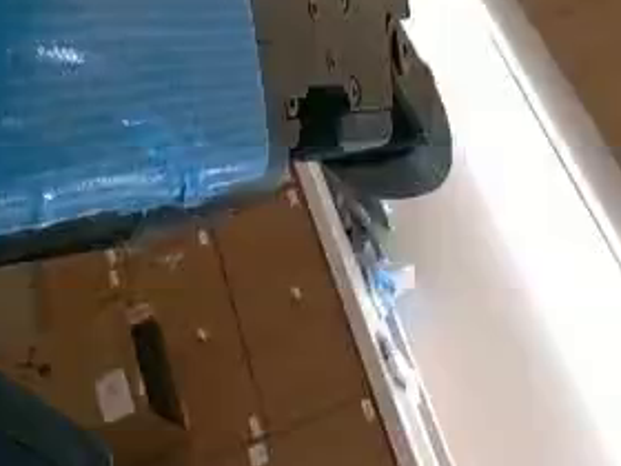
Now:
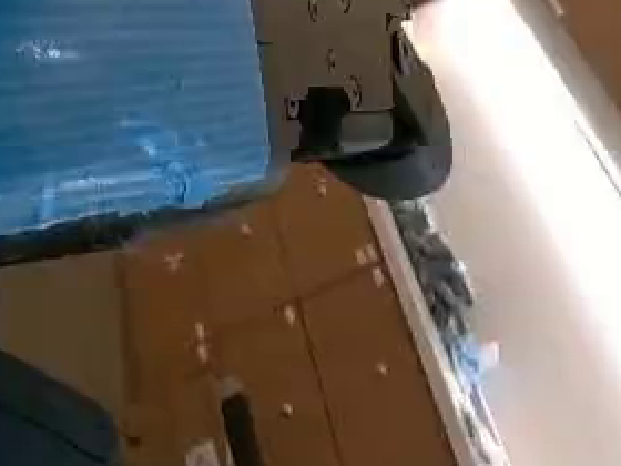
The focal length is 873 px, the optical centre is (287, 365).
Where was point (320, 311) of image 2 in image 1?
[233, 235]
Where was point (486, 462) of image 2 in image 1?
[401, 386]
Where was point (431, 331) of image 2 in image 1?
[347, 256]
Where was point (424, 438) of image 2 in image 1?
[339, 362]
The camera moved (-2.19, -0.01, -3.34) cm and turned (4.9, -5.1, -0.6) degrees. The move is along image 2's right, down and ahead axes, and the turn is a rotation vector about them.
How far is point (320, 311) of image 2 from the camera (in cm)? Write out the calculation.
In image 1: (233, 235)
Lens distortion: small
Without the rotation = (233, 235) rotated by (-4.9, 5.1, 0.6) degrees = (312, 311)
Shift in x = 312 - 320 = -8 px, too small to triangulate
Depth by eye ≈ 230.1 cm
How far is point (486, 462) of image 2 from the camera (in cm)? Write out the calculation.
In image 1: (401, 386)
Lens distortion: small
Without the rotation = (401, 386) rotated by (-4.9, 5.1, 0.6) degrees = (482, 464)
Shift in x = 482 - 486 = -4 px, too small to triangulate
Depth by eye ≈ 200.1 cm
